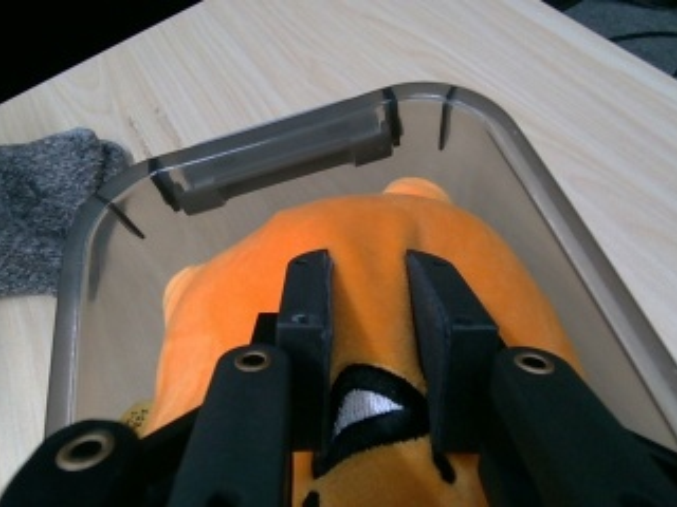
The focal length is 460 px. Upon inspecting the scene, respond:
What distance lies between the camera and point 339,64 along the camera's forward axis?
38.1cm

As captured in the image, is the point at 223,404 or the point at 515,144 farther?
the point at 515,144

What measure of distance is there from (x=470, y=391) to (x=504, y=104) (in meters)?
0.31

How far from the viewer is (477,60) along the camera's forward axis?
0.36 m

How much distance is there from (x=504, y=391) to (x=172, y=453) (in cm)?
4.7

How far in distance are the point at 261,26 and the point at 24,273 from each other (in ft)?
0.95

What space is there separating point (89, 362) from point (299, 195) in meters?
0.10

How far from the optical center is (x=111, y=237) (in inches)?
6.67

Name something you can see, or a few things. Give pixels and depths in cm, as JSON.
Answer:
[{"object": "orange plush toy", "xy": [371, 254], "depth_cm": 10.9}]

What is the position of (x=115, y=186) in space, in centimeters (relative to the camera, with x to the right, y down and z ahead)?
(-8.5, -2.5, 17.1)

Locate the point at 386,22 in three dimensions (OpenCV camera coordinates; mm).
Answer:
(41, -202, 401)

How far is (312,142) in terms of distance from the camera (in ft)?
0.60

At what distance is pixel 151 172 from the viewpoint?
17.2 cm

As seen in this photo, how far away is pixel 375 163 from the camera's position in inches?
7.68

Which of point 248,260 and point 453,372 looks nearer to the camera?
point 453,372

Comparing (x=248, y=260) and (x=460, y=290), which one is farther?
(x=248, y=260)

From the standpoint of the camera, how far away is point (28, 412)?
267 millimetres

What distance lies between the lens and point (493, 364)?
7.0cm
